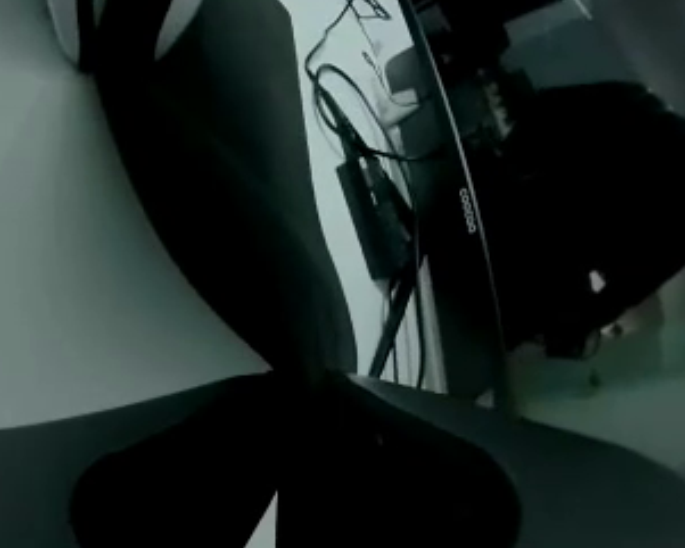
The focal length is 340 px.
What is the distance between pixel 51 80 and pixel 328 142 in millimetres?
265

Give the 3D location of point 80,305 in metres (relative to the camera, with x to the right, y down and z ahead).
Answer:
(-0.125, 0.020, 0.141)

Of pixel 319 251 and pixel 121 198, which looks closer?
pixel 121 198

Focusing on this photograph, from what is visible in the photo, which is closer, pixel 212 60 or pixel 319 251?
pixel 212 60

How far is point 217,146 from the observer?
21.3cm

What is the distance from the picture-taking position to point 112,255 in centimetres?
15.7

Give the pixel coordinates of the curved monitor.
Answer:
(631, 155)

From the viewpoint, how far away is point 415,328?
0.41 meters

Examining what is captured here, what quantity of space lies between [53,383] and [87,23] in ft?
0.60

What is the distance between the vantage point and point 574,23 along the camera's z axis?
9.84 inches

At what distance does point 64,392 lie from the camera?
5.12 inches

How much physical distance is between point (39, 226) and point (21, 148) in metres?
0.04

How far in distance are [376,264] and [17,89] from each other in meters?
0.33

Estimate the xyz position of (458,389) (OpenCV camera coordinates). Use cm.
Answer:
(14.5, 14.7, 42.8)

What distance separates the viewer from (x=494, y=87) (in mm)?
303

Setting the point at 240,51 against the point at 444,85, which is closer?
the point at 240,51

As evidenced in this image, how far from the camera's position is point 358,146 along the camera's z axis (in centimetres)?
35.9

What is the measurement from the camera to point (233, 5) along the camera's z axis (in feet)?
0.81
